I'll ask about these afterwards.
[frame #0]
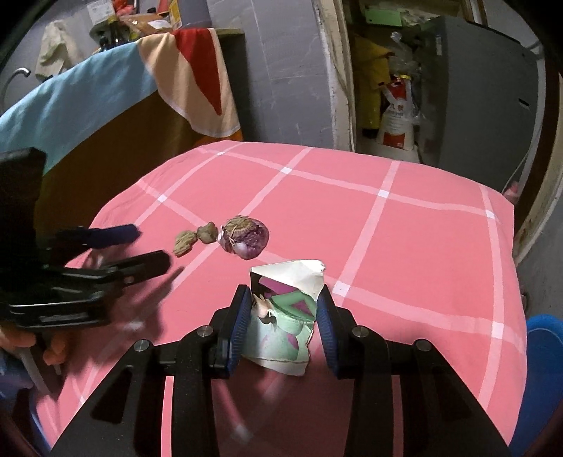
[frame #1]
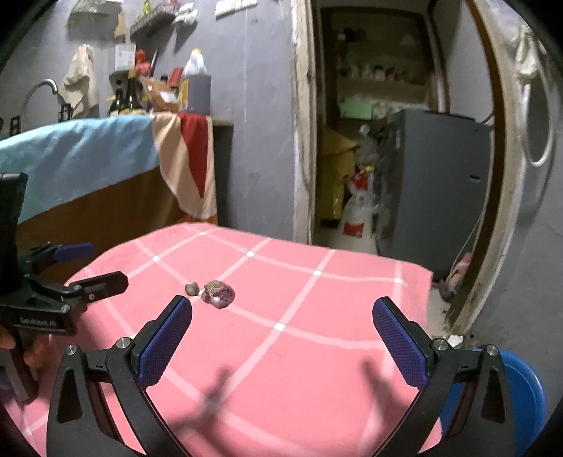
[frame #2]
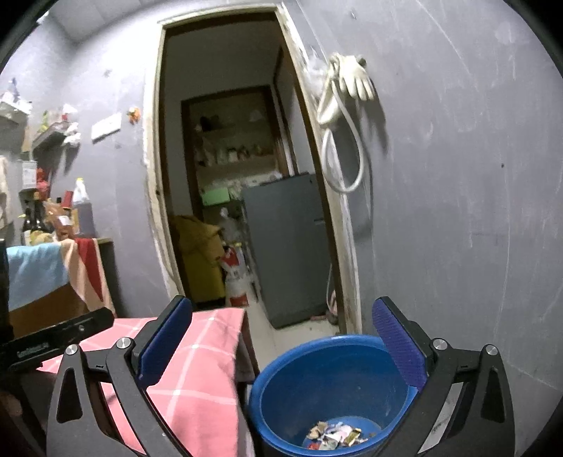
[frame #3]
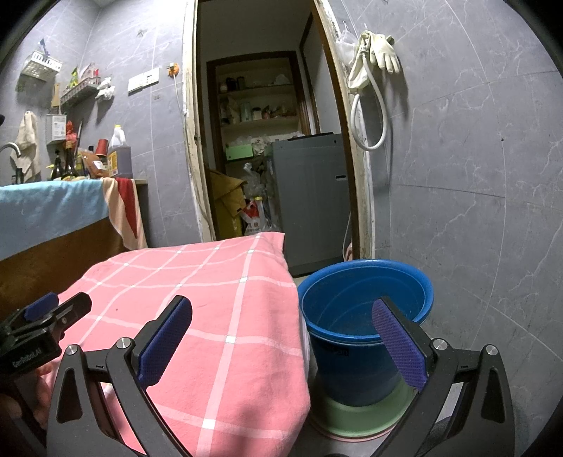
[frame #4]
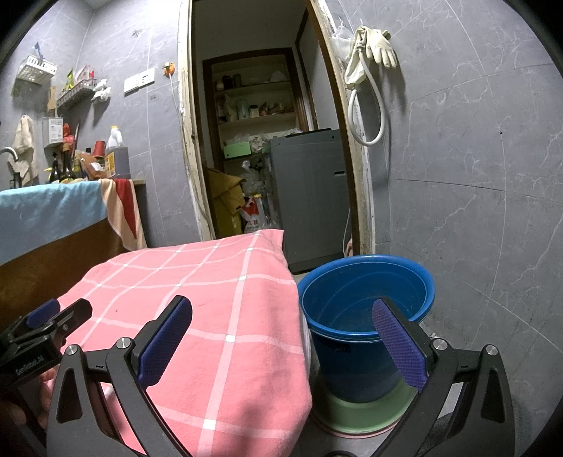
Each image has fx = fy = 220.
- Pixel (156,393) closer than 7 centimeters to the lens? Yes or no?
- No
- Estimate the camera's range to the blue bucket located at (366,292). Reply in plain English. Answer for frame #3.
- Roughly 49.3 centimeters from the viewpoint.
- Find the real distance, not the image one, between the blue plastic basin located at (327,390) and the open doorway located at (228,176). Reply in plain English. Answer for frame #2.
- It comes to 195.2 centimeters.
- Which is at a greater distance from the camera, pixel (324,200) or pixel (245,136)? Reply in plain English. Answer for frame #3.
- It would be pixel (245,136).
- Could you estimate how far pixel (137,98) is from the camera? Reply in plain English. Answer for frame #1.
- It's 53.1 centimeters away.
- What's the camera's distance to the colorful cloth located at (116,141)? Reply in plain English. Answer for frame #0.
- About 24.6 centimeters.
